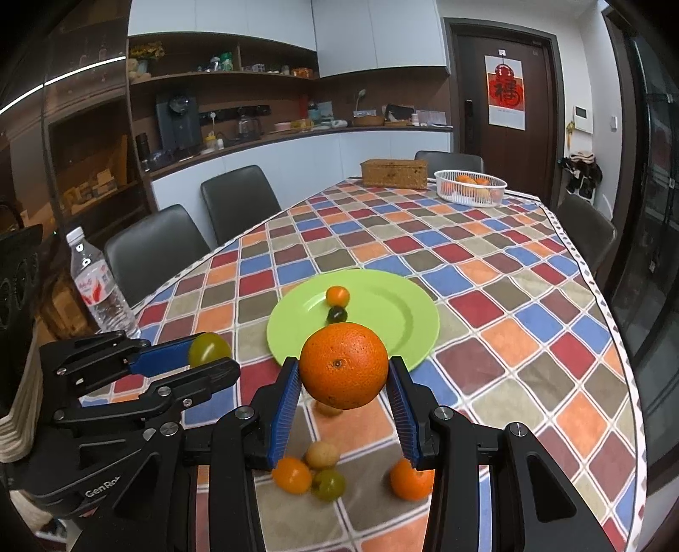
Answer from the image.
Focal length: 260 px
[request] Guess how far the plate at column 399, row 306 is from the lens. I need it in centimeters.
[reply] 35.9
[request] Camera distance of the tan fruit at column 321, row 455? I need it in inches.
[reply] 7.3
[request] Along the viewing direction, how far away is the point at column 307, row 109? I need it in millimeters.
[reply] 2009
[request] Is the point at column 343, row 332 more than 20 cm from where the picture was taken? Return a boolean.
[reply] false
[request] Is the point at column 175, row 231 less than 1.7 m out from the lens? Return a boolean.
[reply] true
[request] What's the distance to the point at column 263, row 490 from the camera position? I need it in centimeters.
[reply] 17.7
